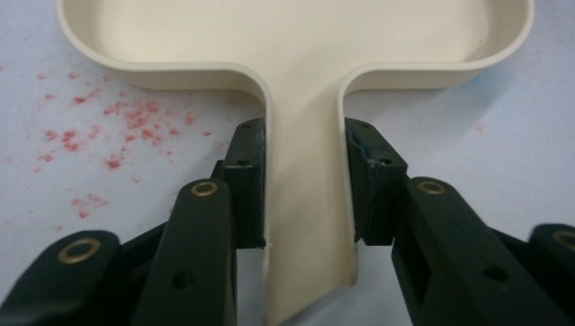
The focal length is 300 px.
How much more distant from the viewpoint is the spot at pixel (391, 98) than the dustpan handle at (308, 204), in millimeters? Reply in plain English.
The spot at pixel (391, 98) sits 27 millimetres further back.

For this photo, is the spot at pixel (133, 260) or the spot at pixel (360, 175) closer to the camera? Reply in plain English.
It's the spot at pixel (133, 260).

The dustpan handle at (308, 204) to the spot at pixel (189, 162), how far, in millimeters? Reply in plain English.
Roughly 50 millimetres in a straight line.

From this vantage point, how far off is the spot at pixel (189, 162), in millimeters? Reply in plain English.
About 115 millimetres from the camera.

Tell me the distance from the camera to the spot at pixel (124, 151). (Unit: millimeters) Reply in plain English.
Estimated at 115 millimetres.

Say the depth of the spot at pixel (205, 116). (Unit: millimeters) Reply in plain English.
I'd estimate 119 millimetres.

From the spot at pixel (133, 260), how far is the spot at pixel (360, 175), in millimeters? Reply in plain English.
Close to 57 millimetres.

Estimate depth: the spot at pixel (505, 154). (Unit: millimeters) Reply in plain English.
It's 122 millimetres away.

